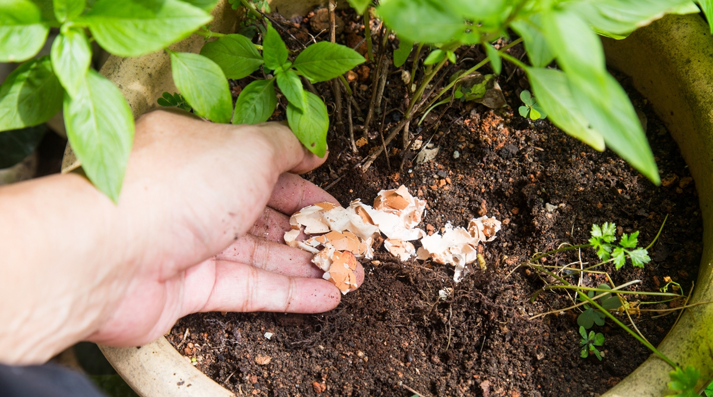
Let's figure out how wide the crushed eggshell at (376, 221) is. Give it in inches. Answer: About 3.8 in.
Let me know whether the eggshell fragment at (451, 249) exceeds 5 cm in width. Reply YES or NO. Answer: NO.
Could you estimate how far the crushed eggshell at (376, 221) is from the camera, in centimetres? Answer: About 22.8 cm.
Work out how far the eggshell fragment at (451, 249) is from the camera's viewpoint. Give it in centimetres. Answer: About 22.5 cm.
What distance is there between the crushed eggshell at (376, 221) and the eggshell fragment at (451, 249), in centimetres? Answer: About 3.6 cm.
